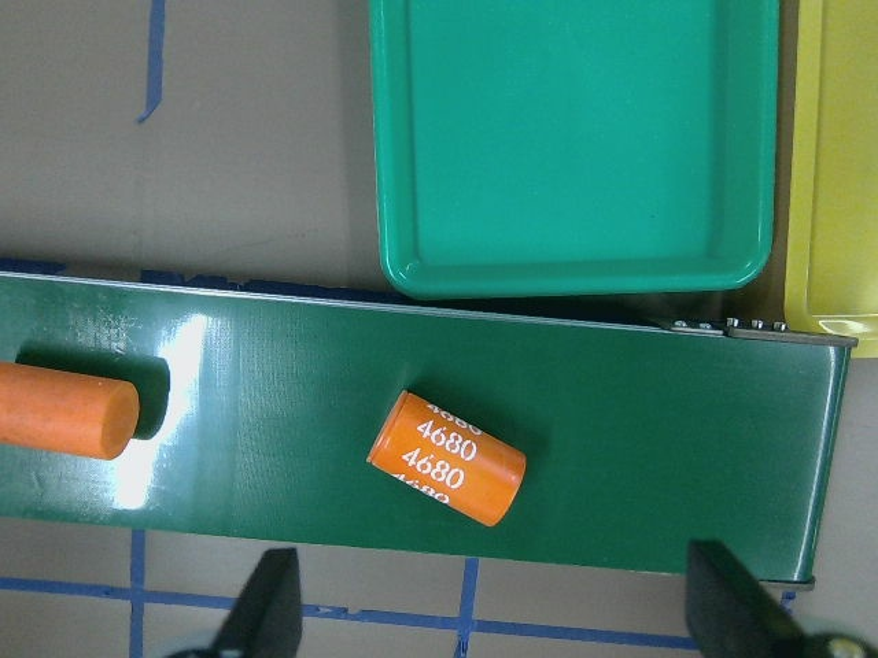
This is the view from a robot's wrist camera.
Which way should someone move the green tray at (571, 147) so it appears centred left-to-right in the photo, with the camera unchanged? left
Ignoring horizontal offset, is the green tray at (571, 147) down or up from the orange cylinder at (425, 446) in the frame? up
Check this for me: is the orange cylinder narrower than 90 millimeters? yes
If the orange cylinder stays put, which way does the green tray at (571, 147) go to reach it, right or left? left
